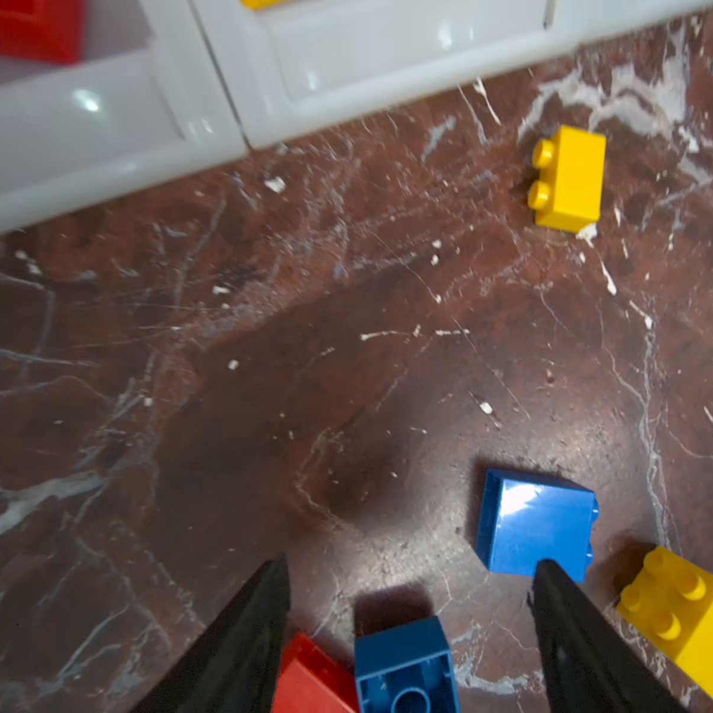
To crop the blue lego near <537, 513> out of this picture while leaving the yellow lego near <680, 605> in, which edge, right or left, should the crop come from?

left

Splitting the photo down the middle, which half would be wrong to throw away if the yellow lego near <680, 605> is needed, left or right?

right

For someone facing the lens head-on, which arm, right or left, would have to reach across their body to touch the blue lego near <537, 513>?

right

